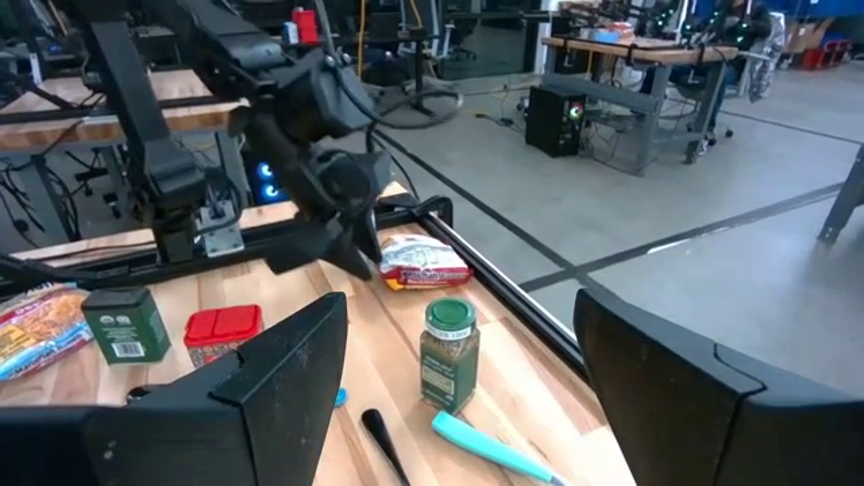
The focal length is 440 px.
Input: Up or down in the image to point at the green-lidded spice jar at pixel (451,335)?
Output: Down
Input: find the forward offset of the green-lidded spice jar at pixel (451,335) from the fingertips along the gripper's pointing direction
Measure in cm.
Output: Approximately 22.5 centimeters
